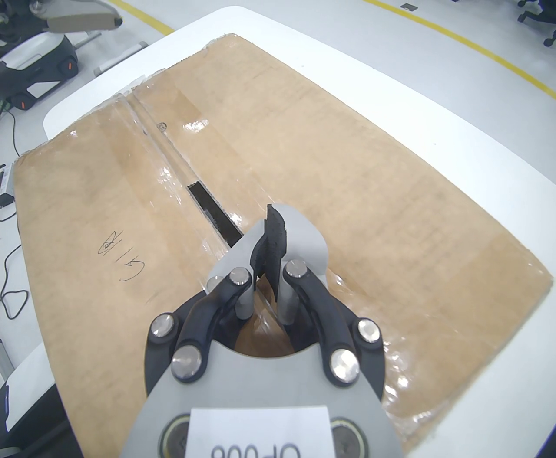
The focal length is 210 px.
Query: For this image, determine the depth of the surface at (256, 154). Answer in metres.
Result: 0.143
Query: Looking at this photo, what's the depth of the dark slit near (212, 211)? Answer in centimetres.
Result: 13.0
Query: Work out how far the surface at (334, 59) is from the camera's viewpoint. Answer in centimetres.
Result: 41.3
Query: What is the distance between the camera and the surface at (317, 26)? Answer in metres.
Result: 1.490
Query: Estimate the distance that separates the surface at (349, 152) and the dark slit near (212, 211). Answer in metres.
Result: 0.097
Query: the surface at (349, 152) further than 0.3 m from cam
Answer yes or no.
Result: No
